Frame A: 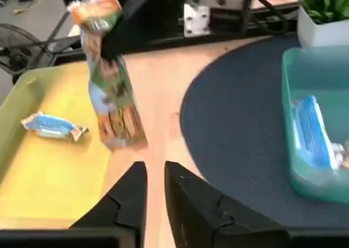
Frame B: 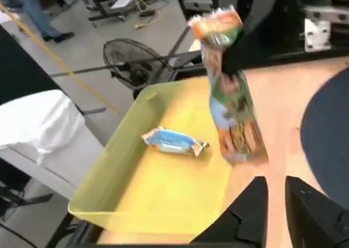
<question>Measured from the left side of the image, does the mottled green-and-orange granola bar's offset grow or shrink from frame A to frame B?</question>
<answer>grow</answer>
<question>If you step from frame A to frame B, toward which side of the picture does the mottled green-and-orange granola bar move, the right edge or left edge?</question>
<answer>right edge</answer>
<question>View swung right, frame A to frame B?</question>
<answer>no</answer>
